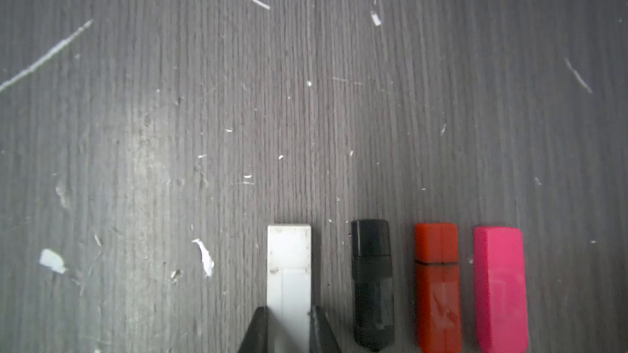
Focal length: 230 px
Give the two-axis move, ignoring depth, that centers the gripper on the white usb drive at (x=289, y=264). Answer in centimeters. Answer: 0.1 to the left; 2.0 up
How would you describe where the red drive at (x=438, y=288) is, relative to the fingers, on all three gripper axes? Answer in centimeters. Answer: 6.4 to the right; 0.4 up; 1.0 forward
Looking at the image, is the pink drive at (x=500, y=292) situated on the gripper's left or right? Answer: right
how much do i slide the jaws over and up or down so they're lined up on the black drive at (x=371, y=285)
Answer in centimeters. Answer: 3.4 to the right; 0.8 up
